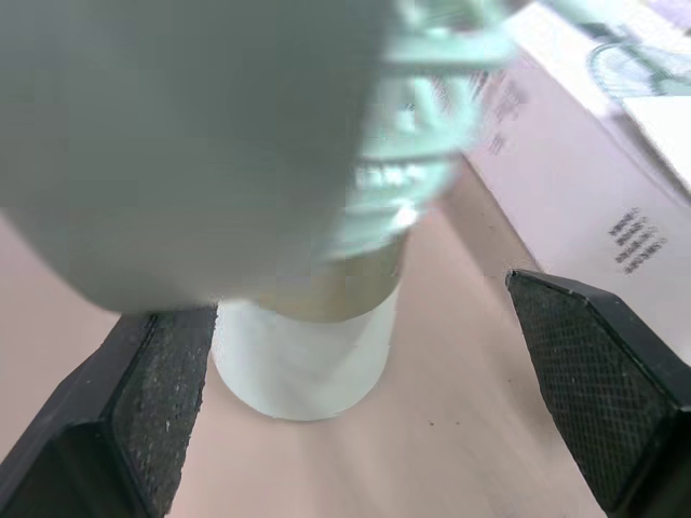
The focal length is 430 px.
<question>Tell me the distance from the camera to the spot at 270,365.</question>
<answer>about 0.149 m</answer>
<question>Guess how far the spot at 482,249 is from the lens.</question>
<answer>about 0.247 m</answer>
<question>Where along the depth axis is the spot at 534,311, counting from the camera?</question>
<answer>about 0.093 m</answer>
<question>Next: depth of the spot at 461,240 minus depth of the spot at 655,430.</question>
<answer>about 0.188 m</answer>
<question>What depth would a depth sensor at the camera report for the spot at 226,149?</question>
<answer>about 0.064 m</answer>
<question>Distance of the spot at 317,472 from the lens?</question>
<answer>about 0.159 m</answer>
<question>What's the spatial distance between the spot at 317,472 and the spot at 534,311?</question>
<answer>about 0.110 m</answer>
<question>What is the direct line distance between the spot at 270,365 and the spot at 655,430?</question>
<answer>about 0.115 m</answer>
